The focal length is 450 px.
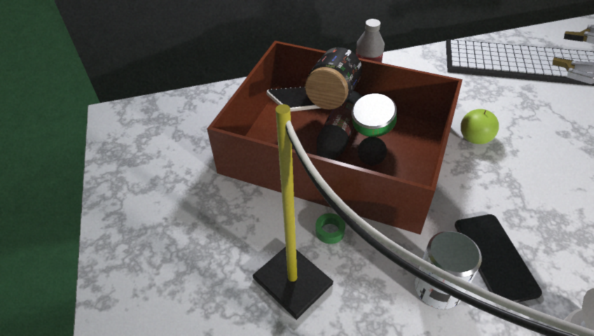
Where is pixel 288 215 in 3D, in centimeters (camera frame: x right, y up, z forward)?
(-1.1, -6.1, 57.1)

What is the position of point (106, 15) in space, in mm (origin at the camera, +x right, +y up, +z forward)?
(-441, 353, 1033)

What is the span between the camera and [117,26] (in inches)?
41.62

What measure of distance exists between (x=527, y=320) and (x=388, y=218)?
42.0cm

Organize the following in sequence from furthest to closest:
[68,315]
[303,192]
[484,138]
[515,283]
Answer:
[68,315] → [484,138] → [303,192] → [515,283]

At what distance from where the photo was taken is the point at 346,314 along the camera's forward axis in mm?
679

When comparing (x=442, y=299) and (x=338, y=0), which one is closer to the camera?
(x=442, y=299)

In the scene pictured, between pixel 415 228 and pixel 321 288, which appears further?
pixel 415 228

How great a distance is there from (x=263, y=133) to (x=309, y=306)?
1.312 ft

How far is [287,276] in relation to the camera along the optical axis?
2.321 ft

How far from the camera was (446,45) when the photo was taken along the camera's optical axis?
3.755 ft

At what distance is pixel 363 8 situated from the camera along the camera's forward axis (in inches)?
47.33

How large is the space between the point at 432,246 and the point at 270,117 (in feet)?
1.587

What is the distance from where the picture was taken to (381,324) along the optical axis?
26.30 inches

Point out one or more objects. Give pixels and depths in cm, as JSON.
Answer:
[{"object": "jar", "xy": [333, 78], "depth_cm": 80.5}, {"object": "can", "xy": [451, 260], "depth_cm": 61.5}, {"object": "bottle", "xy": [337, 129], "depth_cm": 86.4}]

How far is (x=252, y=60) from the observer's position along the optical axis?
4.021ft

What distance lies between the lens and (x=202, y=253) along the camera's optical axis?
0.756 meters

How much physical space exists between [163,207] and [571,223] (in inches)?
28.70
